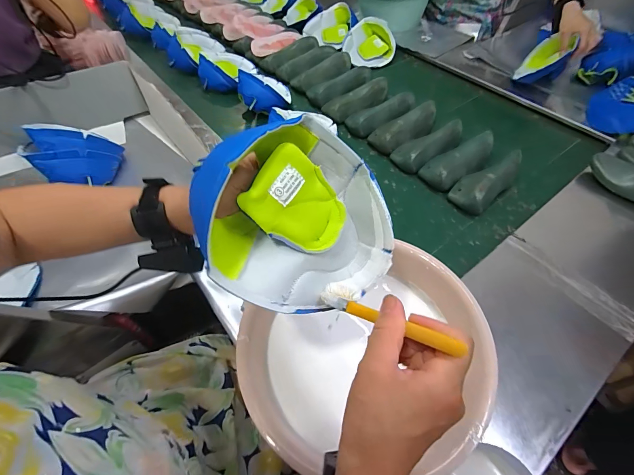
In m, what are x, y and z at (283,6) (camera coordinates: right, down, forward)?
(-0.143, -0.989, 1.363)

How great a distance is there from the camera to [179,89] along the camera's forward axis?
1100mm

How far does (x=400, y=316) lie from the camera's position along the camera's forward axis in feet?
0.804

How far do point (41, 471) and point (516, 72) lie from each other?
1401 mm

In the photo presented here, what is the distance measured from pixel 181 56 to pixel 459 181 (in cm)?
100.3

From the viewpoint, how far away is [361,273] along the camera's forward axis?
35.2 centimetres

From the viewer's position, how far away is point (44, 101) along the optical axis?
0.791 m

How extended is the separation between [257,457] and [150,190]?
42.5 cm

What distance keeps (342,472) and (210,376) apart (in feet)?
1.255

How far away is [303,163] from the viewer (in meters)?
0.306

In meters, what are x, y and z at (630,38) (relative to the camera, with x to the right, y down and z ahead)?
(1.030, -0.653, 1.037)

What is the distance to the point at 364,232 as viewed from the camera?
350 millimetres

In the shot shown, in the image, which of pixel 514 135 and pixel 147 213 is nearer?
pixel 147 213

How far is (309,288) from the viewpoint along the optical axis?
0.320 m

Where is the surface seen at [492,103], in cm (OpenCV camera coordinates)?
(54.9, -42.0, 99.4)

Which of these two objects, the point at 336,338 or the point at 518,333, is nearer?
the point at 336,338

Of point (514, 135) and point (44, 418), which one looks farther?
point (514, 135)

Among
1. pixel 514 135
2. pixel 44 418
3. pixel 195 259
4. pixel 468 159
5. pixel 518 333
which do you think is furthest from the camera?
pixel 514 135

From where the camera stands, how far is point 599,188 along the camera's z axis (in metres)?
0.746

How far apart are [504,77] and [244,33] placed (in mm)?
940

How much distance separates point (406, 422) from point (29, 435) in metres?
0.241

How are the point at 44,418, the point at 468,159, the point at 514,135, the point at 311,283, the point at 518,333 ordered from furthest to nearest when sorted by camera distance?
the point at 514,135, the point at 468,159, the point at 518,333, the point at 311,283, the point at 44,418

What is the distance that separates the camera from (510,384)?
0.477 meters
